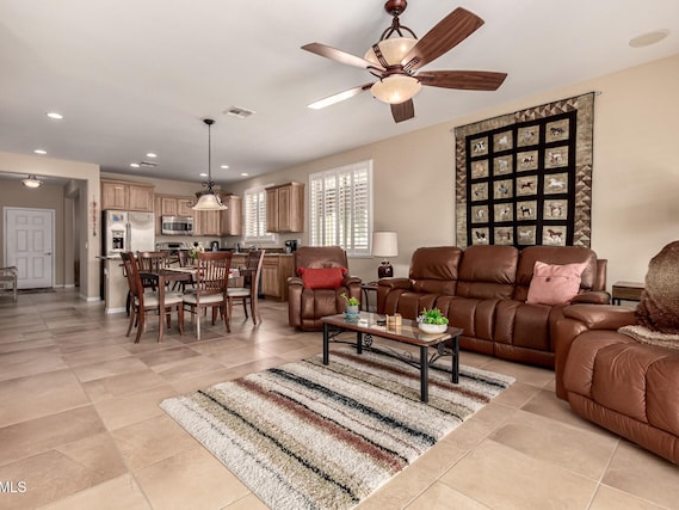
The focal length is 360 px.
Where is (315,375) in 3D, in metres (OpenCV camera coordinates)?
(-0.19, 0.95, 2.80)

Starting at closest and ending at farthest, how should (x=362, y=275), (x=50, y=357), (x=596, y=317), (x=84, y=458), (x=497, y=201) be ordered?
(x=84, y=458) < (x=596, y=317) < (x=50, y=357) < (x=497, y=201) < (x=362, y=275)

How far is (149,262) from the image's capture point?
4754 millimetres

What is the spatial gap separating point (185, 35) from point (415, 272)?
135 inches

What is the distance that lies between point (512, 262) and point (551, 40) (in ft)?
6.65

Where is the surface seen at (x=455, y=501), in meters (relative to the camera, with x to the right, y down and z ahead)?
(0.46, 0.99, 1.46)

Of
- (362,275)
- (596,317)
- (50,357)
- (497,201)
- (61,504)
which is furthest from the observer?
(362,275)

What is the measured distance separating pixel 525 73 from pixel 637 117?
1.14 m

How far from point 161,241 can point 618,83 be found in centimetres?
867

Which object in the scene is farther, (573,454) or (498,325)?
(498,325)

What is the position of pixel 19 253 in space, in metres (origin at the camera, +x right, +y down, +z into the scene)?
(-7.83, -0.03, 8.34)

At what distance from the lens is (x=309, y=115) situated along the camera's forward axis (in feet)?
14.8

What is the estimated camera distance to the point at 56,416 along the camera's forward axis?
210 centimetres

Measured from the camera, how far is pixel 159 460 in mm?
1678

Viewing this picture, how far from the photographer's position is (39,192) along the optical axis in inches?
339

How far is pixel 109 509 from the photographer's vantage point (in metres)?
1.35

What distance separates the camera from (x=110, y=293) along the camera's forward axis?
17.7 ft

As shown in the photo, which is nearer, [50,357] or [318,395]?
[318,395]

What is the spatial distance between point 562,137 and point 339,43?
265cm

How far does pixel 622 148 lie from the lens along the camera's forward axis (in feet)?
11.9

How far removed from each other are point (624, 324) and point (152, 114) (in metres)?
5.09

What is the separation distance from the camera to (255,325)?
4575 mm

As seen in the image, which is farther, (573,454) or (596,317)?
(596,317)
